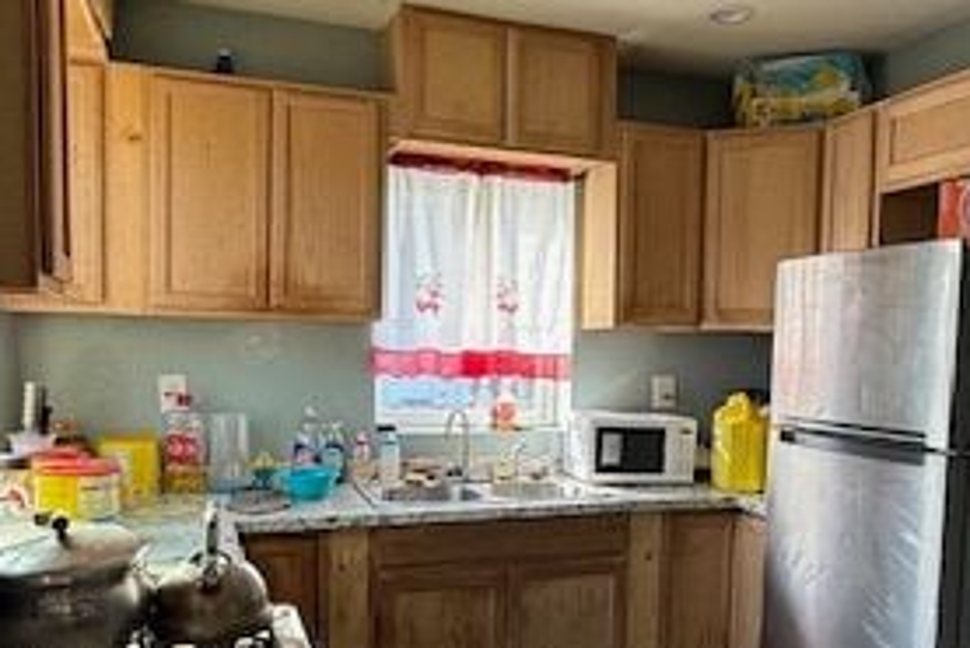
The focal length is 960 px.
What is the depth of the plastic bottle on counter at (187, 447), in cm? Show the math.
Edge pixels: (184, 387), (183, 495)
True size ≈ 35.4 cm
Size in pixels = √((184 - 183)² + (495 - 387)²) = 108 px
Distance = focal length × true size / size in pixels = 960 × 35.4 / 108 = 314.7 cm
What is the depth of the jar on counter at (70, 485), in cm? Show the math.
Edge pixels: (29, 485), (121, 485)
True size ≈ 24.3 cm
Size in pixels = 121 - 29 = 92 px
Distance = focal length × true size / size in pixels = 960 × 24.3 / 92 = 253.6 cm
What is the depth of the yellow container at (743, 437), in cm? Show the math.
Edge pixels: (742, 391), (738, 497)
True size ≈ 38.9 cm
Size in pixels = √((742 - 738)² + (497 - 391)²) = 106 px
Distance = focal length × true size / size in pixels = 960 × 38.9 / 106 = 352.3 cm
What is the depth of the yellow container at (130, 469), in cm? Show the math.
Edge pixels: (130, 434), (130, 506)
True size ≈ 23.0 cm
Size in pixels = 506 - 434 = 72 px
Distance = focal length × true size / size in pixels = 960 × 23.0 / 72 = 306.7 cm
